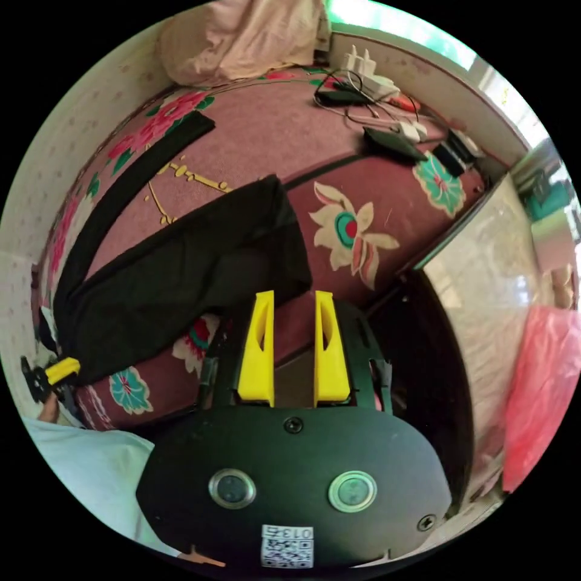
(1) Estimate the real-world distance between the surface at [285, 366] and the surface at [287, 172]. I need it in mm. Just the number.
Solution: 320
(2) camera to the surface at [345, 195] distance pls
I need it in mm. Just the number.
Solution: 243
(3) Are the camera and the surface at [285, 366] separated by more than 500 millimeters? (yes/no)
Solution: No.
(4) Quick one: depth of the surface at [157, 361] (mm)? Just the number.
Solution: 242
